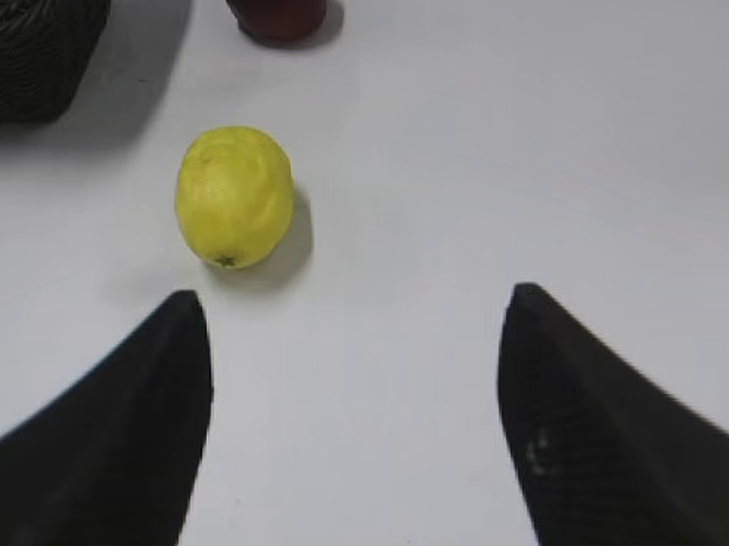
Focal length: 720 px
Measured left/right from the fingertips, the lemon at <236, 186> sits 2.1 in to the left.
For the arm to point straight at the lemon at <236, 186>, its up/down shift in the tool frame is 2.3 in down.
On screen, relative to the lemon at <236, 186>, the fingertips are lower.
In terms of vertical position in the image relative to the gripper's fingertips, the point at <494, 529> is further down.
